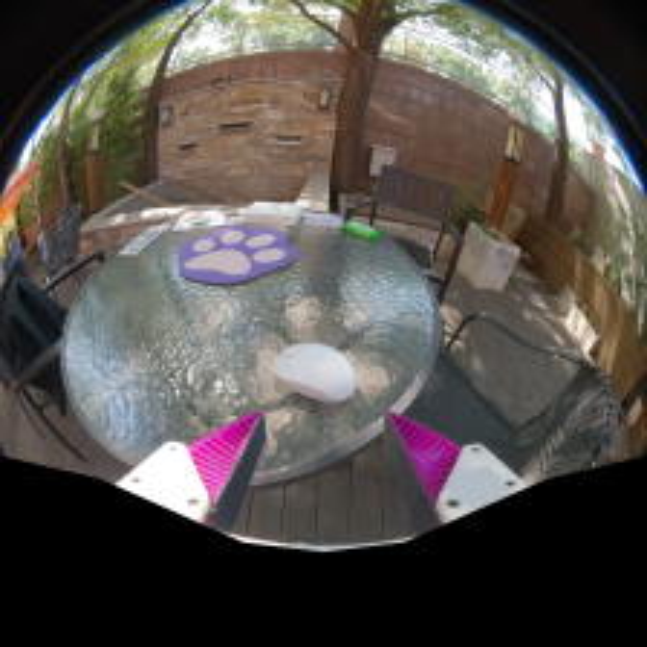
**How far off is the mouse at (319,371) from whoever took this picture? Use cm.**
26.6 centimetres

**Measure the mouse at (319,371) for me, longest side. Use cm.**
9.0 centimetres

